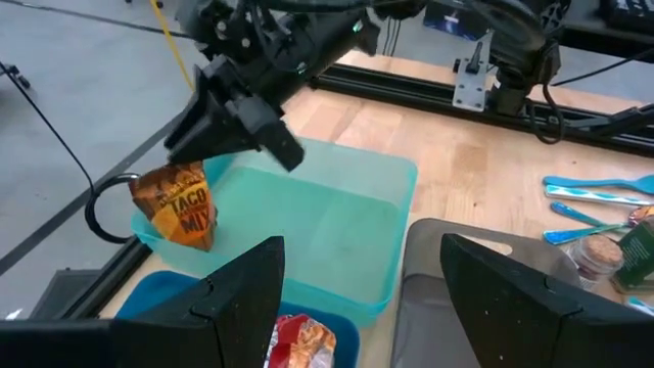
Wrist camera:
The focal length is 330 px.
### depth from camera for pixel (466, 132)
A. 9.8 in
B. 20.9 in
B

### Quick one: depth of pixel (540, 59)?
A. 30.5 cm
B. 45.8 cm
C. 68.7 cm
B

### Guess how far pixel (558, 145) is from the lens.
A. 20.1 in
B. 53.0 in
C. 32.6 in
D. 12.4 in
A

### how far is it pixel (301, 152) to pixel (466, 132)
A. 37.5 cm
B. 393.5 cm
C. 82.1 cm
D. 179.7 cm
A

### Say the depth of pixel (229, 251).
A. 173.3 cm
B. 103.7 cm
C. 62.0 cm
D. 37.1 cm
D

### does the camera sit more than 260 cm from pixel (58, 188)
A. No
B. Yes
A

